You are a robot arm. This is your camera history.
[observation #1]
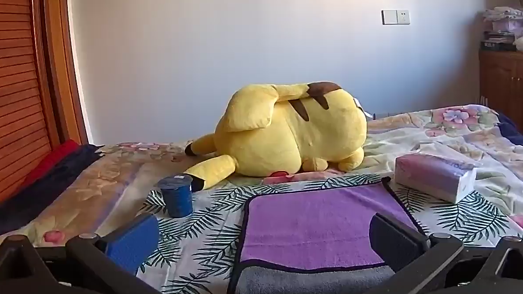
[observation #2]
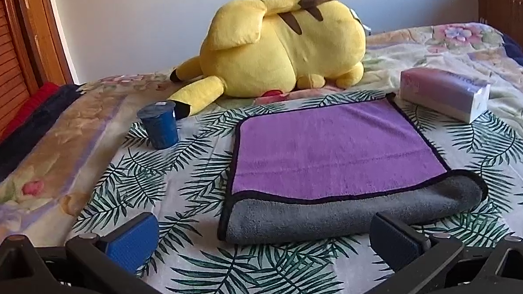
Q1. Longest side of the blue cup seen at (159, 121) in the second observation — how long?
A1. 8.1cm.

